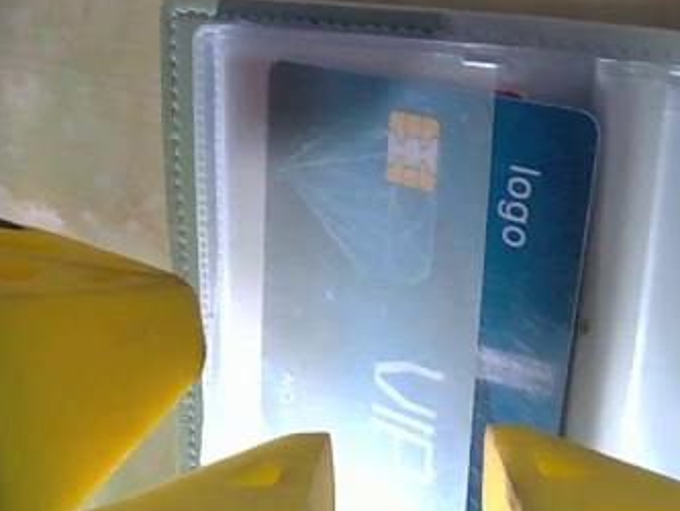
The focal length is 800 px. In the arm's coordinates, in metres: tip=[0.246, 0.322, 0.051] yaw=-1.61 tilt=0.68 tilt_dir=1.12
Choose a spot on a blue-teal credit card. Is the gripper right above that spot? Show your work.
Blue-teal credit card: at (411, 258)
Spot straight below the gripper: (514, 384)
Offset right in the picture ≈ -0.016 m
Offset up in the picture ≈ 0.017 m
Picture right, in the arm's axes = (cos(yaw), sin(yaw)) = (cos(-1.61), sin(-1.61)) = (-0.039, -0.999)
Picture up, in the arm's axes = (-sin(yaw), cos(yaw)) = (0.999, -0.039)
Move = offset right · picture right + offset up · picture up = -0.016 · (-0.039, -0.999) + 0.017 · (0.999, -0.039) = (0.018, 0.015) m
Goal = tip + move = (0.246, 0.322) + (0.018, 0.015) = (0.264, 0.337) m
Distance to move = √(0.018² + 0.015²) = 0.023 m
Lined up (within 0.02 m)? 0.023 ≥ 0.02, so no
